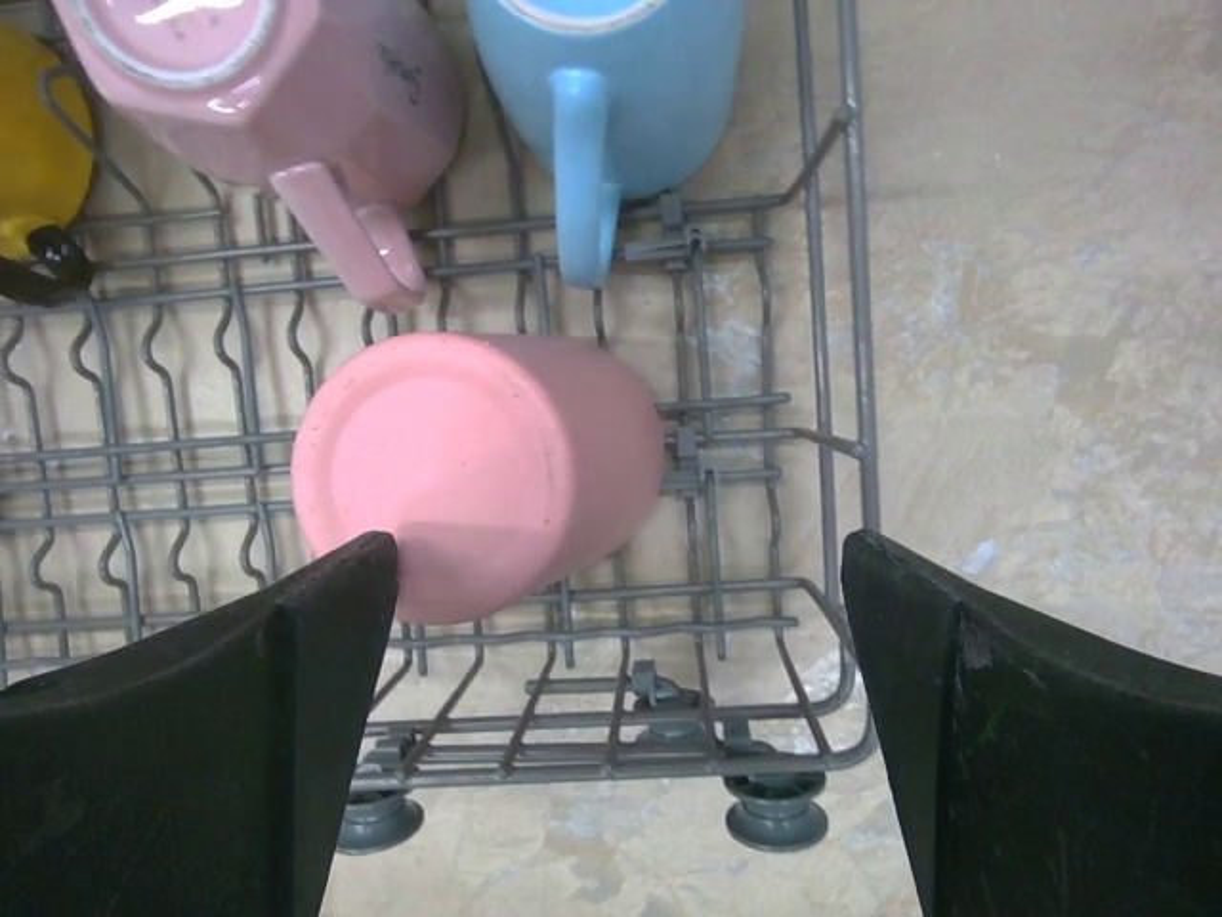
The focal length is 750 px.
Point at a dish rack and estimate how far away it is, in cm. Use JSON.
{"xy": [155, 396], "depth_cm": 29.9}
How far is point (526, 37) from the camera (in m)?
0.178
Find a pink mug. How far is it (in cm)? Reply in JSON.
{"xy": [503, 453], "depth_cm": 15.1}
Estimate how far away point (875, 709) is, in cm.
13.1
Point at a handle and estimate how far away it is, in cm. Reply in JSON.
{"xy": [367, 247], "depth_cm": 22.2}
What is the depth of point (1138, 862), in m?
0.067
